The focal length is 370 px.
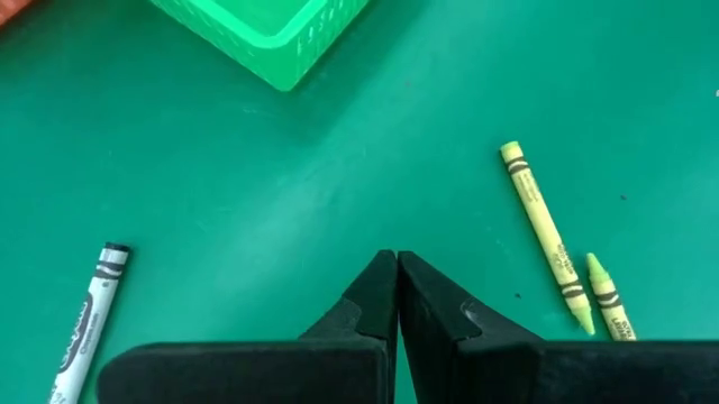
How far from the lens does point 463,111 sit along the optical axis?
187 millimetres

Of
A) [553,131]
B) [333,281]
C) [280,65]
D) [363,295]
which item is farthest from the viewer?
[553,131]

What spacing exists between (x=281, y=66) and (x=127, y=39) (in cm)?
9.3

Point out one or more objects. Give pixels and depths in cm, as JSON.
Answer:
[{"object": "grey-white crayon", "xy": [90, 326], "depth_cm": 14.4}]

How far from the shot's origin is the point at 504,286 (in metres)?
0.171

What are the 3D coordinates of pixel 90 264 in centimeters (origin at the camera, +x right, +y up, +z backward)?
(-11.5, -2.5, -15.2)

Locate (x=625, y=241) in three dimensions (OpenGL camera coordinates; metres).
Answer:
(0.133, -0.018, -0.182)

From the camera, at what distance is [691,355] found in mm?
35

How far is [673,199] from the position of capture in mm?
191

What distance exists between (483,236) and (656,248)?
93 mm

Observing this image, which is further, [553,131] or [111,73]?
[553,131]

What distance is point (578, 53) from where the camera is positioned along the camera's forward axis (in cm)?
20.3

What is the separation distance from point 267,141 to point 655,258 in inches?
7.94

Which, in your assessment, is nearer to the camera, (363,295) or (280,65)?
(363,295)

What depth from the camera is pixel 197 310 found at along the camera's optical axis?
0.154 meters

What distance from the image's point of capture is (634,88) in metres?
0.202

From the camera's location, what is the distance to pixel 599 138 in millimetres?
193

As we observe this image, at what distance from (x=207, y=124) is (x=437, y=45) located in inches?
4.90
